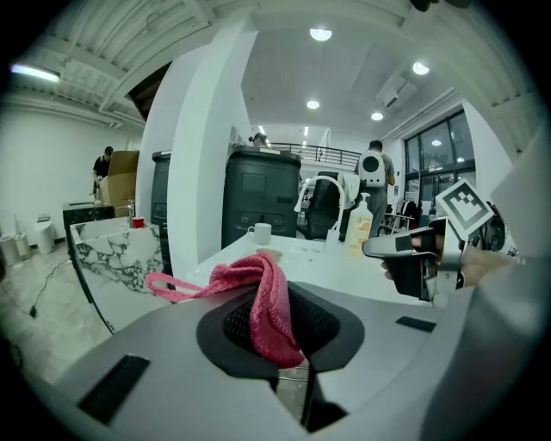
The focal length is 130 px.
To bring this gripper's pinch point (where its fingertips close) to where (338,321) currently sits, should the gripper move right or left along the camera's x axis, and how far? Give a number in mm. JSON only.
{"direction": "right", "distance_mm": 23}

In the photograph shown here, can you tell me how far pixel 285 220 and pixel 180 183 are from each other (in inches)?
27.61

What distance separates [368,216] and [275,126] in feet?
19.732

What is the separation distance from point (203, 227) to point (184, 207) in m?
0.145

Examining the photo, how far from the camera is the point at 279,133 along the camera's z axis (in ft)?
17.089

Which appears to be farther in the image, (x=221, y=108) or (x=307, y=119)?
(x=307, y=119)

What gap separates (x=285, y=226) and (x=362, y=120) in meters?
6.611

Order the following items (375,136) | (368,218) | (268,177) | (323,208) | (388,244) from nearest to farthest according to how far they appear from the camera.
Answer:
(388,244) → (368,218) → (268,177) → (323,208) → (375,136)

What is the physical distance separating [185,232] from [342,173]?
3.846 feet

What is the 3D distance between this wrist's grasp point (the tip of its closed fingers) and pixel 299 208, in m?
0.510

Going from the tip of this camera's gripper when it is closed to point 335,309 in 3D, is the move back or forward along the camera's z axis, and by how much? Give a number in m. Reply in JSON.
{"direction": "back", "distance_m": 0.048}

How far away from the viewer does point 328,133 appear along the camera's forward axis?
4.970m

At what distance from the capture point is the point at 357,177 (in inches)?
39.17

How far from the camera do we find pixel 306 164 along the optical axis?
5481 millimetres

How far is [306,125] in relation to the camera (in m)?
4.839

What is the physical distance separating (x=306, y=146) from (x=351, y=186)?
18.623 ft

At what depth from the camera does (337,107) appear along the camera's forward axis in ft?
13.301

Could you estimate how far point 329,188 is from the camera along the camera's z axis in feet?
3.539

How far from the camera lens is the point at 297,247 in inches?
25.87

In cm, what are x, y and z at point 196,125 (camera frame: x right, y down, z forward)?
(-39.4, -47.0, 50.2)

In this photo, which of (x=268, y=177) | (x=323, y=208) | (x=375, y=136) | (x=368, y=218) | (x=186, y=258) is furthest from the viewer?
(x=375, y=136)

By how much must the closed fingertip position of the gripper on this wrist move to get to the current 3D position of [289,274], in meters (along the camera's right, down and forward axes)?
(0.042, 0.151, 0.357)

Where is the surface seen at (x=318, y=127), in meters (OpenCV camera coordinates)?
(1.881, -4.080, 4.904)

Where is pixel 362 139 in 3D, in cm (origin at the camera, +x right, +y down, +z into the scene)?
(392.3, -368.2, 471.0)

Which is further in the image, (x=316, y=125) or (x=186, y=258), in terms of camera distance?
(x=316, y=125)

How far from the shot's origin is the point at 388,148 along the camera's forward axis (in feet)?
14.587

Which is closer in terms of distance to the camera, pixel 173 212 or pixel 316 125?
pixel 173 212
